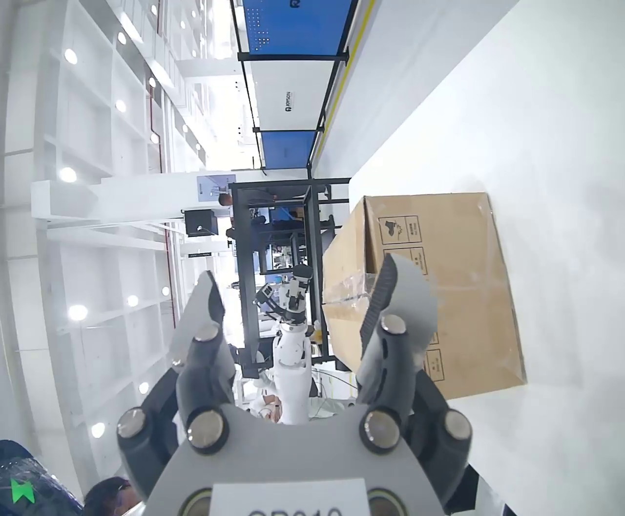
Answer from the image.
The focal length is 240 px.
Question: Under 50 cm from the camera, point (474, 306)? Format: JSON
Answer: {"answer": true}

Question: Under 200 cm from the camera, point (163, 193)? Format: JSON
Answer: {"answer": false}

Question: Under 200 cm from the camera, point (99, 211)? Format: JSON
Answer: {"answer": false}

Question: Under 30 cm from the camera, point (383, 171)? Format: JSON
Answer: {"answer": false}

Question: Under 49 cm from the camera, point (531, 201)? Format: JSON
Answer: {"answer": true}

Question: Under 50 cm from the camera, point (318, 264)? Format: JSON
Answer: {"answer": false}

